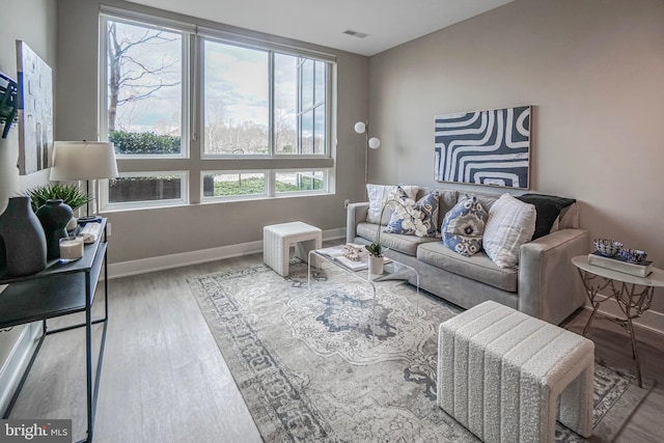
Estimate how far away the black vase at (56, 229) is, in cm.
167.4
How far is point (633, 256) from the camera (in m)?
2.178
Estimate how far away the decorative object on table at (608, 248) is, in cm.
227.5
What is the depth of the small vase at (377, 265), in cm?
262.1
